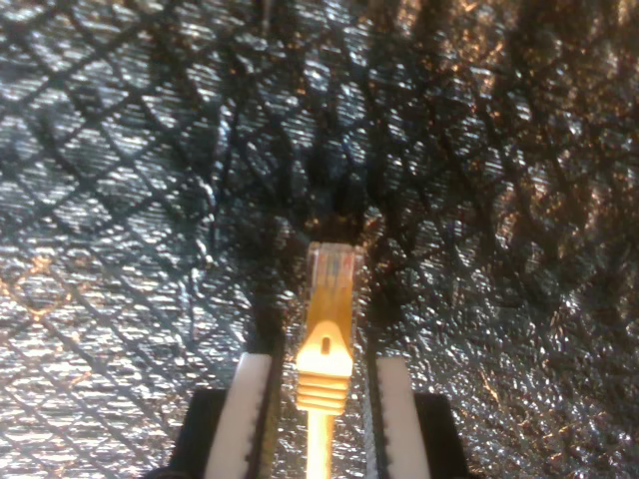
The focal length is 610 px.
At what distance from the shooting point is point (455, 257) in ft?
0.45

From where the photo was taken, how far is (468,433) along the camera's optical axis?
166mm

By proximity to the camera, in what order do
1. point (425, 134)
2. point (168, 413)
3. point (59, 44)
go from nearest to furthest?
point (59, 44) → point (425, 134) → point (168, 413)

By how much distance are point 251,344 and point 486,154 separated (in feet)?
0.22

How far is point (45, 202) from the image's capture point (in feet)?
0.37

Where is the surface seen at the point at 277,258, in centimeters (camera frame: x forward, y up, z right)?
(12.9, -0.5, -1.1)

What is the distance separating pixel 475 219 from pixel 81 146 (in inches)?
3.14

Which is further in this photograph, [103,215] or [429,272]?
[429,272]

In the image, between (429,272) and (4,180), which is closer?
(4,180)

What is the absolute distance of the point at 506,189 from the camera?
0.13 m

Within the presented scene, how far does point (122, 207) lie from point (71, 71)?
0.03 m

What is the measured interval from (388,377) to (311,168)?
0.144 feet

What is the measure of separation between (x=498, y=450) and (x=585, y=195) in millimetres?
80

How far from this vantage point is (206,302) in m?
0.13

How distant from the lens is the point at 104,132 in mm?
107

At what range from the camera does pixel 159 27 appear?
0.328 ft

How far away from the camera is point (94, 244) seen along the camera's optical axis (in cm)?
11.8

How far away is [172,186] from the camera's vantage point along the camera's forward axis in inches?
4.54

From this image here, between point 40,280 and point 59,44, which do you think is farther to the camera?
point 40,280

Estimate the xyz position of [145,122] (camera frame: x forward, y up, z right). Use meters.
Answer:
(0.108, 0.020, -0.032)

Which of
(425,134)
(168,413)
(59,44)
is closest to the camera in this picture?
(59,44)

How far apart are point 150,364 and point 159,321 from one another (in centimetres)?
1.2

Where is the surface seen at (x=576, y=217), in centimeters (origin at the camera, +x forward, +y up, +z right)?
(13.4, 0.4, 5.5)
